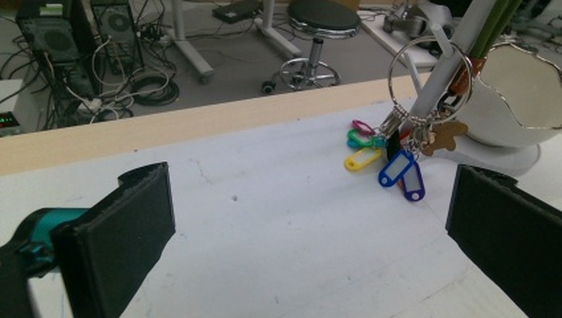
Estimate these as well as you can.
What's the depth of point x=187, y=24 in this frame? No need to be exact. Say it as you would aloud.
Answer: one hundred ninety-two centimetres
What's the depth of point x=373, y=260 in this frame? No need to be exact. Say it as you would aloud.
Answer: twenty-six centimetres
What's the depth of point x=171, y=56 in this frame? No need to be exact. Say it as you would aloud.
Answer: one hundred sixty-two centimetres
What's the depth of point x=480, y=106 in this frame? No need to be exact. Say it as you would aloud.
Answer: thirty-four centimetres
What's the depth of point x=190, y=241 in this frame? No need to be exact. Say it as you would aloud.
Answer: twenty-five centimetres
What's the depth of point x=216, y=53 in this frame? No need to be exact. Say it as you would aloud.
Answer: one hundred seventy-one centimetres
